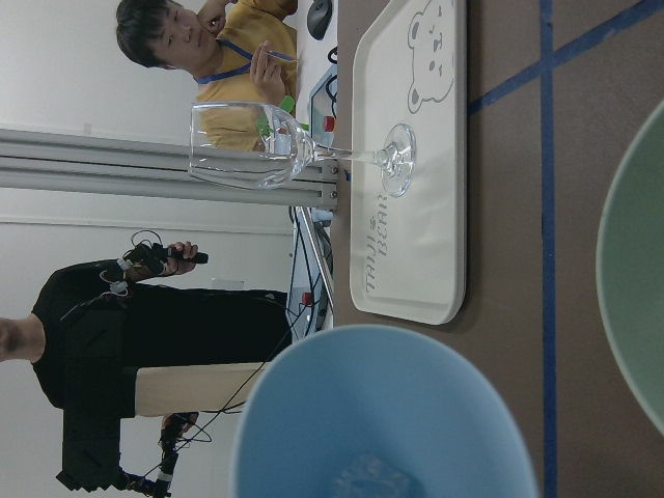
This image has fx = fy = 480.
> What's the distance to the point at (x=412, y=263) from the camera position in cm?
It's roughly 43.5 cm from the lens.
> Along the viewing direction, how far away is the point at (x=221, y=50) in cm?
145.9 cm or so.
> Hey, which is nearer the camera, the point at (x=532, y=365) or the point at (x=266, y=33)?
The point at (x=532, y=365) is the nearer one.
> Please report the distance between the lens and the point at (x=396, y=19). Measure in cm.
48.3 cm.
> Checking: how far is the point at (x=382, y=297) from my camera right now in cm?
About 49.6 cm from the camera.
> is the point at (x=135, y=38) closer than 300 cm to the camera
yes
